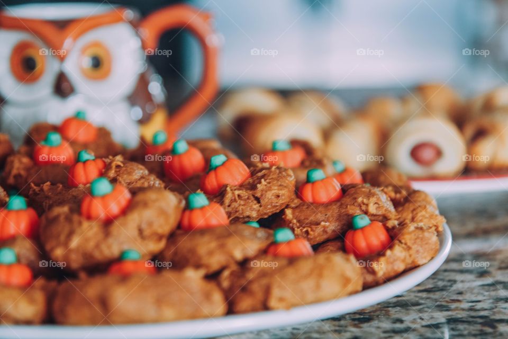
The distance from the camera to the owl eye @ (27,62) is 17in.
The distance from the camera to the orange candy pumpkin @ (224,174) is 14in.
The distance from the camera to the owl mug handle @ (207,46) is 19in.
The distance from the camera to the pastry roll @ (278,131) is 21in.
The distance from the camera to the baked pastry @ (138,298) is 12in.
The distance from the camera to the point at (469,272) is 15in.
